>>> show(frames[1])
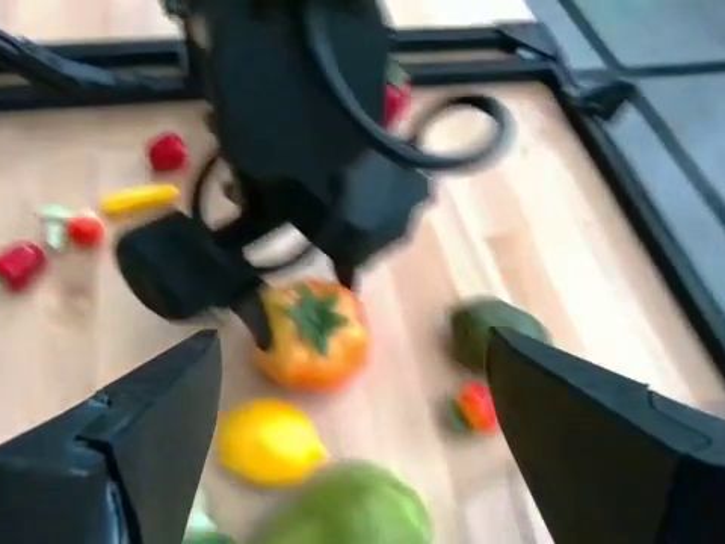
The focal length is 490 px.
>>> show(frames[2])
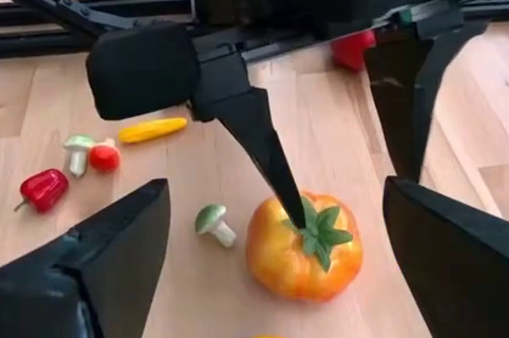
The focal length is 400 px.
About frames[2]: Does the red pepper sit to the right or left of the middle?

Left

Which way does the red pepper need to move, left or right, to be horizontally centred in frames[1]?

Right

